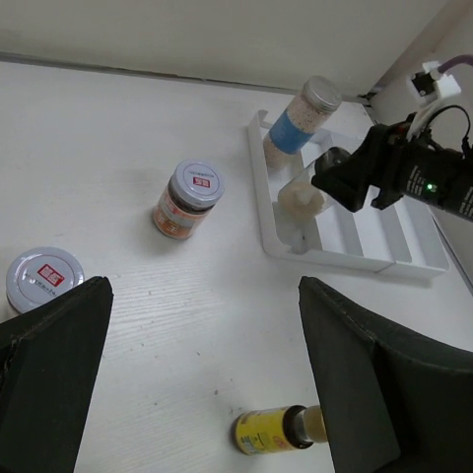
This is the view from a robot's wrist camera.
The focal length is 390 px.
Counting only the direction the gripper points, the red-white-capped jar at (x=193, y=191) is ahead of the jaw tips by 0.231 m.
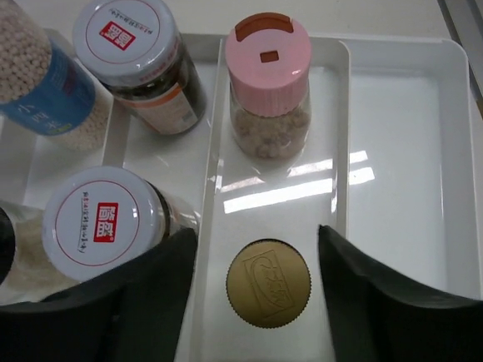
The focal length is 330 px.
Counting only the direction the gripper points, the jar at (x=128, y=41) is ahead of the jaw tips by 0.107 m.
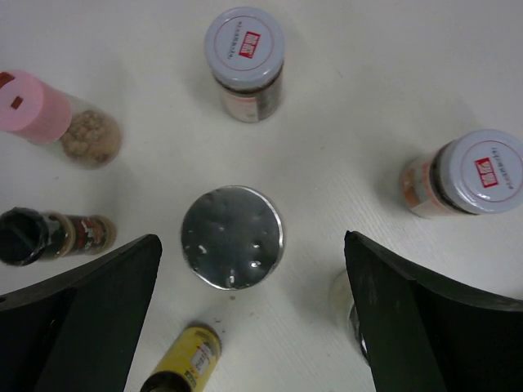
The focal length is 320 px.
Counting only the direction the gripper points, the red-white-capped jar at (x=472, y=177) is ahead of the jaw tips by 0.074 m.
